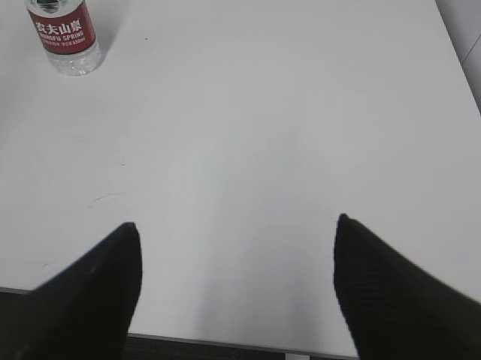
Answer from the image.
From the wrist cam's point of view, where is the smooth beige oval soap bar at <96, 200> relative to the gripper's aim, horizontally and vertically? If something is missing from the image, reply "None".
None
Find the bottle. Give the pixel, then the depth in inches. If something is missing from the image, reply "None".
<66, 37>, 16.1 inches
